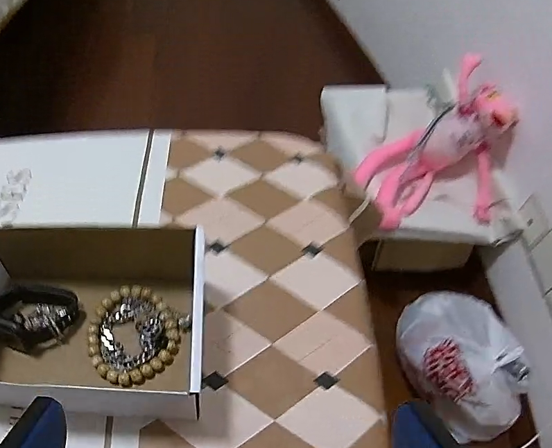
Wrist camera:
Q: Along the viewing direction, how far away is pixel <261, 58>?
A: 1.470 m
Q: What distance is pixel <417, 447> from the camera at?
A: 0.092 m
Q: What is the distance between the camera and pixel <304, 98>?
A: 1.338 m
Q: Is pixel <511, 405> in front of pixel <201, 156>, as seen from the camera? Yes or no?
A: no
